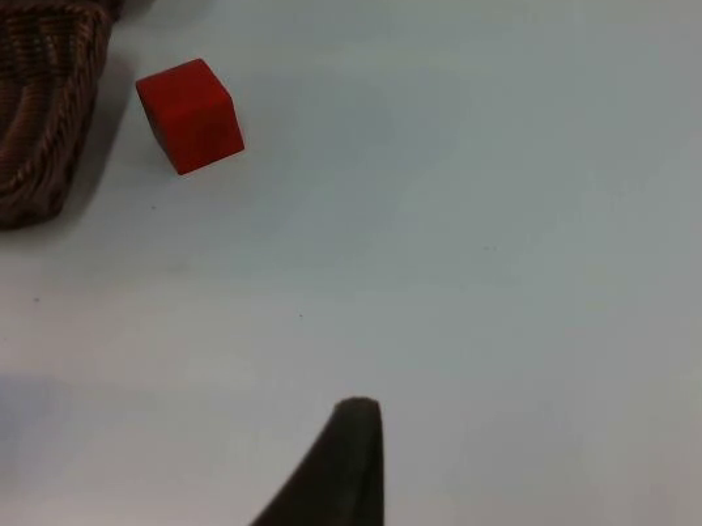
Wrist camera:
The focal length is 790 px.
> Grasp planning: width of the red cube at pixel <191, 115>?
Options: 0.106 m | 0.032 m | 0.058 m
0.058 m
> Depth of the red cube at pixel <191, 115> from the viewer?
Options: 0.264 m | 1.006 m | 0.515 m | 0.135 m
0.515 m
